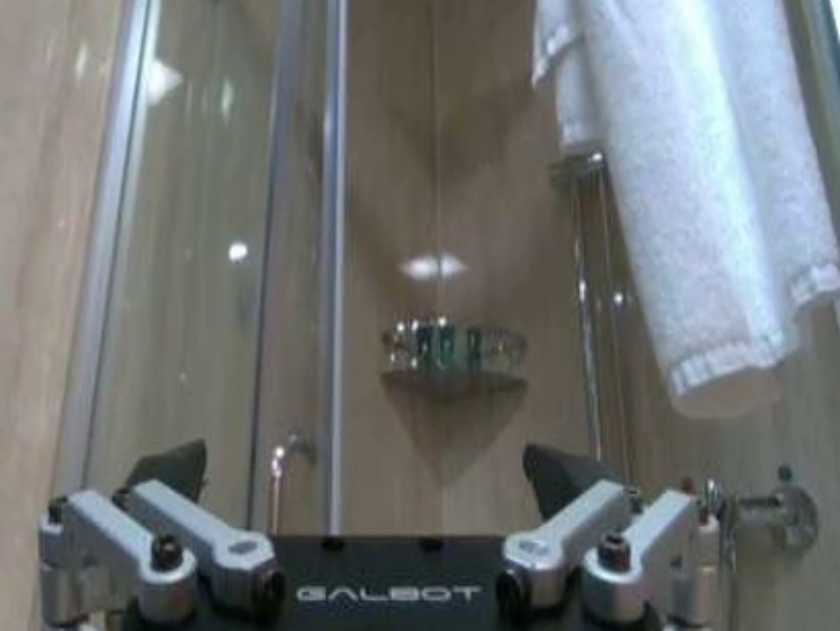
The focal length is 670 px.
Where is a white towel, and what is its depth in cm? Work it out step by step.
Pixel: (675, 48)
Edge pixels: (557, 82), (787, 33)
Span in pixels = sqrt((787 - 557)^2 + (82 - 33)^2) = 235 px
Physical span ≈ 19.6 cm
Distance from the camera = focal length * physical span / span in pixels = 670 * 19.6 / 235 = 55.9 cm
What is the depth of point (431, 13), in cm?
174.6
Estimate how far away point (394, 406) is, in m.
1.373
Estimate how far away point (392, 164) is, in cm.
151.0
